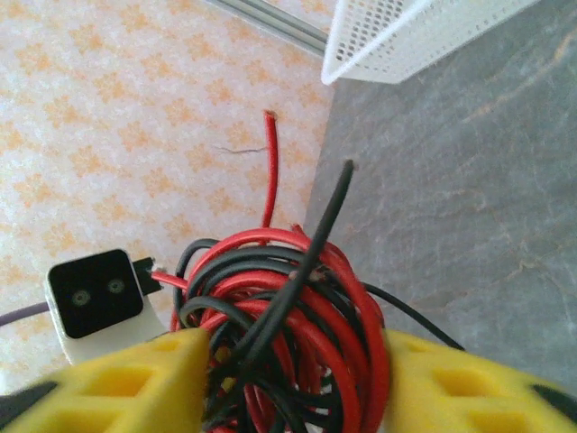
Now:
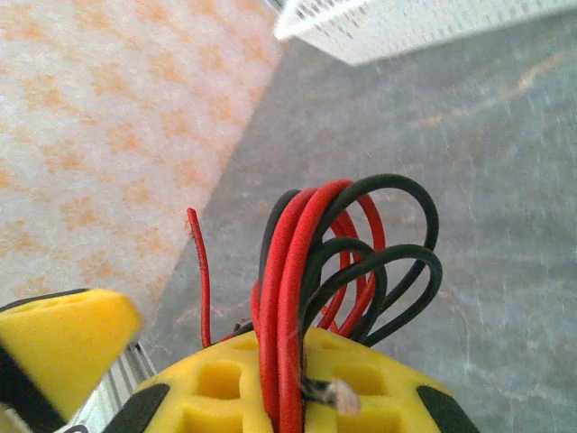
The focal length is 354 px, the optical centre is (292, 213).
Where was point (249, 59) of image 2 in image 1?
[306, 105]
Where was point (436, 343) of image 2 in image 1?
[535, 311]
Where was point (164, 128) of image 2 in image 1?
[250, 183]
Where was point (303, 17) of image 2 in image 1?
[343, 60]
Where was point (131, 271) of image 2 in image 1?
hidden
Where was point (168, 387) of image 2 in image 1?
on the gripper
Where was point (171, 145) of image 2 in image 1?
[259, 196]
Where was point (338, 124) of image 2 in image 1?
[397, 138]
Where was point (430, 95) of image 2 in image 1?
[474, 89]
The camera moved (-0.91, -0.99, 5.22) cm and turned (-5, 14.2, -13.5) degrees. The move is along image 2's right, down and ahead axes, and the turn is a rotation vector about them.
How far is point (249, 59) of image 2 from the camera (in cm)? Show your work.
Match in image 1: (306, 105)
Lens distortion: small
Without the rotation = (306, 105) rotated by (5, -14.2, 13.5) degrees = (247, 65)
Shift in y = 65 − 59 = 6 px, too small to triangulate
Depth by eye ≈ 69.7 cm
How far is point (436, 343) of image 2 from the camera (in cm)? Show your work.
Match in image 1: (535, 311)
Lens distortion: small
Without the rotation = (535, 311) rotated by (5, -14.2, 13.5) degrees = (398, 306)
Shift in x = 398 − 436 = -38 px
Pixels from centre = 398 − 292 = 106 px
Depth = (focal length × move right − pixels from centre × move ahead) / shift = (354 × (-0.91) − 106 × 5.22) / (-38) = (-322.14 − 553.32) / (-38) = -875.46 / (-38) = 23.0 cm
